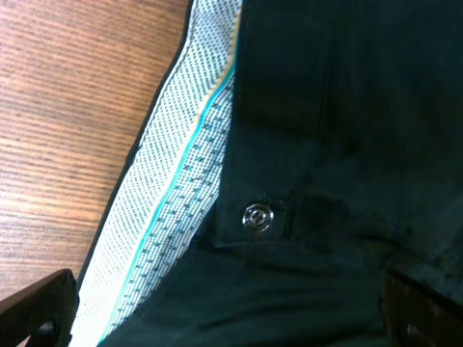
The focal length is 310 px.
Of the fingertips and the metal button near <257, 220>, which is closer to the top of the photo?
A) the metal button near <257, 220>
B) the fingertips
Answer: A) the metal button near <257, 220>
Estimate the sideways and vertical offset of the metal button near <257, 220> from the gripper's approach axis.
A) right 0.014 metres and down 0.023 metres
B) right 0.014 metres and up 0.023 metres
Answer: A) right 0.014 metres and down 0.023 metres
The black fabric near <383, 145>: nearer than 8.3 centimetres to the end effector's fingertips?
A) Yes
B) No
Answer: B) No
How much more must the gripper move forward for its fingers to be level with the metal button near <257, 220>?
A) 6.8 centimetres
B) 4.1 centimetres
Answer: A) 6.8 centimetres
